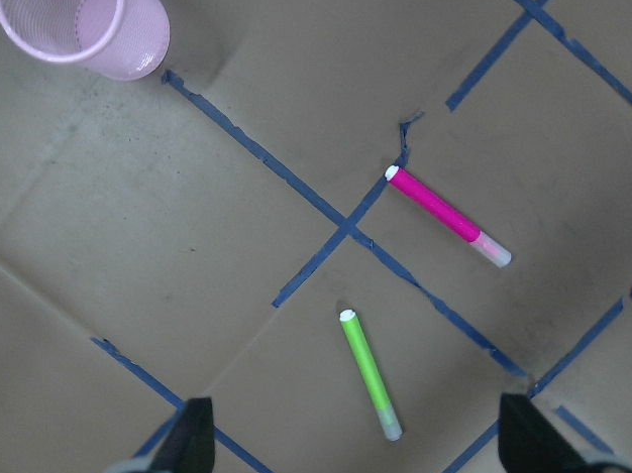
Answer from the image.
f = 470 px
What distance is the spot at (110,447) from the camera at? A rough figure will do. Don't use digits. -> four hundred seventy-one millimetres
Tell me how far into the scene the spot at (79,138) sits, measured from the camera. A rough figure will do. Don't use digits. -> four hundred twenty millimetres
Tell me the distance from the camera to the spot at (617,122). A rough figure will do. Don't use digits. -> three hundred ninety-six millimetres
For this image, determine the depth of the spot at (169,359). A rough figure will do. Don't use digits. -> four hundred fifty-two millimetres
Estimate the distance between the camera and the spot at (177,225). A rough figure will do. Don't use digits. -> four hundred twenty-nine millimetres
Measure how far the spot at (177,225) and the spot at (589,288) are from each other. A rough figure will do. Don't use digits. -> three hundred eighty-one millimetres
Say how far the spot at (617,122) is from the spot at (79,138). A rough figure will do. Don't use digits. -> four hundred seventy-two millimetres
